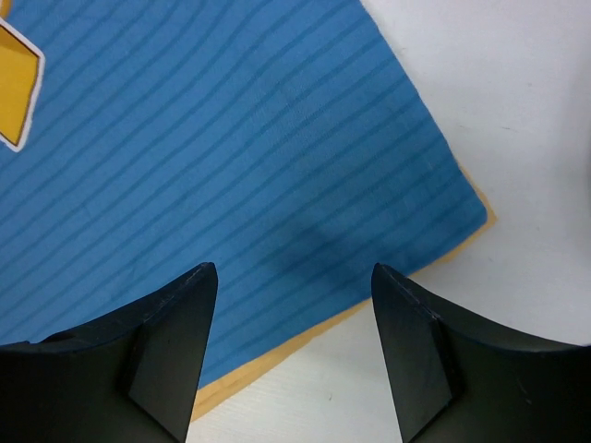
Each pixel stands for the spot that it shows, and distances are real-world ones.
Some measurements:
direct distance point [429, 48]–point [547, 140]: 78 millimetres.
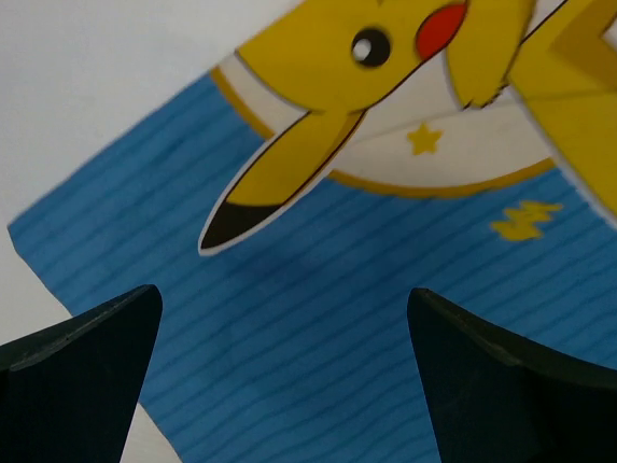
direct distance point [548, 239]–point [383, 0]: 136 millimetres.
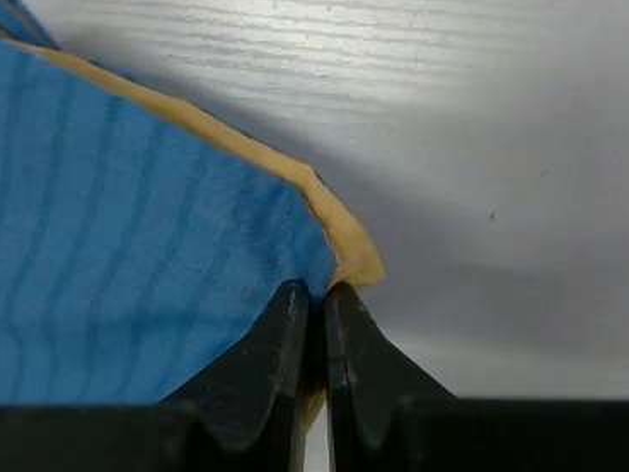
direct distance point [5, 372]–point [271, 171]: 117 millimetres.
